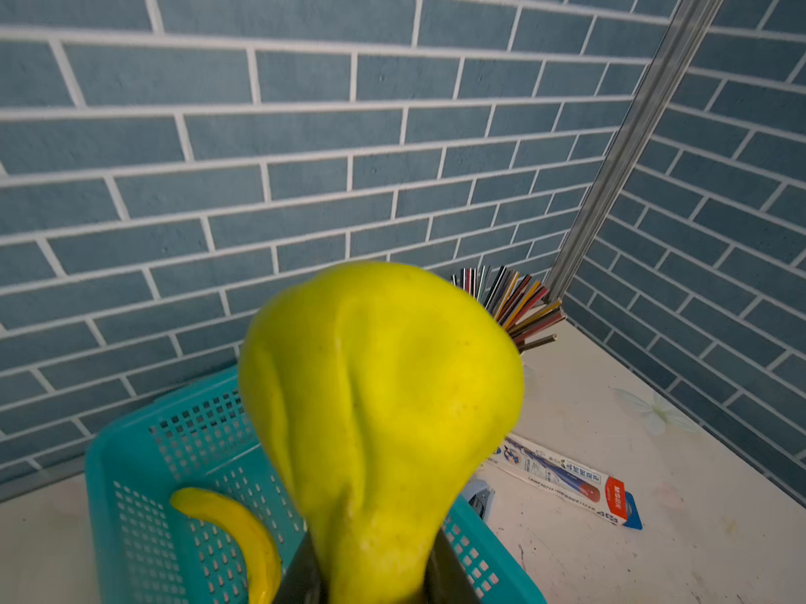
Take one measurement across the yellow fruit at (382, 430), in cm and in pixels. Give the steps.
Real span ≈ 6.0 cm
Edge pixels: (280, 475), (521, 370)
Span in the image = √((521 − 280)² + (475 − 370)²) = 263 px
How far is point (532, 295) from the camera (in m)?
0.435
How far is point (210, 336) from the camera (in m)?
0.410
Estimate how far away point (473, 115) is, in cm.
39.9
